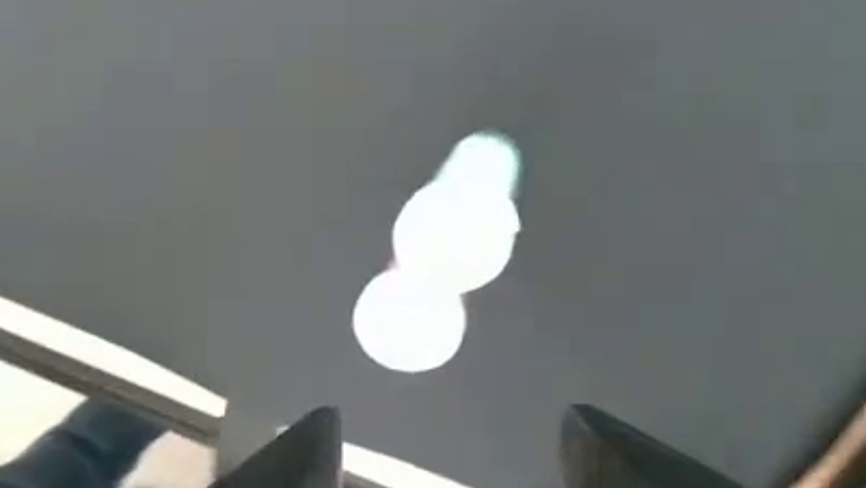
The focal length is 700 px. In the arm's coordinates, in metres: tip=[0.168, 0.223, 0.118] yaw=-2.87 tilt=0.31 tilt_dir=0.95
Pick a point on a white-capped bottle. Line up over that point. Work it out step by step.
White-capped bottle: at (441, 264)
Spot straight below the gripper: (497, 245)
Offset right in the image ~ -0.012 m
Offset up in the image ~ -0.006 m
Image right, in the arm's axes = (cos(yaw), sin(yaw)) = (cos(-2.87), sin(-2.87)) = (-0.963, -0.268)
Image up, in the arm's axes = (-sin(yaw), cos(yaw)) = (0.268, -0.963)
Move = offset right * image right + offset up * image up = -0.012 * (-0.963, -0.268) + (-0.006) * (0.268, -0.963) = (0.010, 0.009) m
Target = tip + move = (0.168, 0.223) + (0.010, 0.009) = (0.178, 0.232) m
Length of the move = sqrt(0.010**2 + 0.009**2) = 0.013 m
Lined up already (within 0.02 m)? 0.013 < 0.02, so yes
